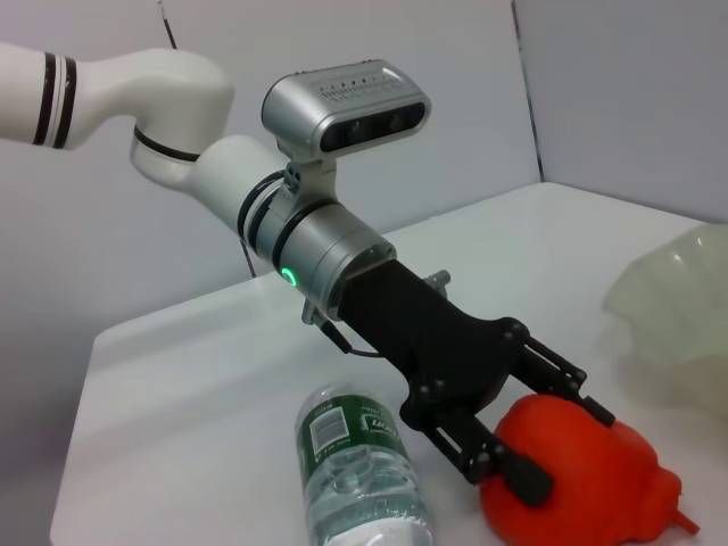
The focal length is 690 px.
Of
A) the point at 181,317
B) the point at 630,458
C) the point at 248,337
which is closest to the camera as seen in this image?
the point at 630,458

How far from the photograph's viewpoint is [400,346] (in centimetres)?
35.2

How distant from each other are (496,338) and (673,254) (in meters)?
0.201

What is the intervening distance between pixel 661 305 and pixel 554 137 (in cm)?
44.6

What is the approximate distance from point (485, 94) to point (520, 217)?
0.562 feet

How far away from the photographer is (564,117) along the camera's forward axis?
32.19 inches

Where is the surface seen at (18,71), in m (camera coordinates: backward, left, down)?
(-0.389, 0.198, -0.114)

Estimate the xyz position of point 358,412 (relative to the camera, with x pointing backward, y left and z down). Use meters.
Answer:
(-0.382, 0.007, 0.076)

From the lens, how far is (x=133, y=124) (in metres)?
0.776

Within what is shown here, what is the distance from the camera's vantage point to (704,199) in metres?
0.649

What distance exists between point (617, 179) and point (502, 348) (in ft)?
1.611

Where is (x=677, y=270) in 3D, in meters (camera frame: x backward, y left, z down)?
(-0.472, -0.207, -0.003)

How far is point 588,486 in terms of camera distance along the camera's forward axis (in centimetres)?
30.2

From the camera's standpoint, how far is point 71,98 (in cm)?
40.4

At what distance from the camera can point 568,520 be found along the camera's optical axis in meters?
0.304

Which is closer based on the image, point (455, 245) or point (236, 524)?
point (236, 524)

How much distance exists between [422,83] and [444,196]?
0.146 metres

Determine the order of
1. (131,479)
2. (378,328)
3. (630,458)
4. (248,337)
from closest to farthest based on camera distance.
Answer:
(630,458), (378,328), (131,479), (248,337)

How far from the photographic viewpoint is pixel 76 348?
83.3cm

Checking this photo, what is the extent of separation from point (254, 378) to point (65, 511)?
0.578 ft

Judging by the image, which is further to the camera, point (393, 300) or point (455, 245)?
point (455, 245)

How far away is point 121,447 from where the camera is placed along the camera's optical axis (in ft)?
1.776
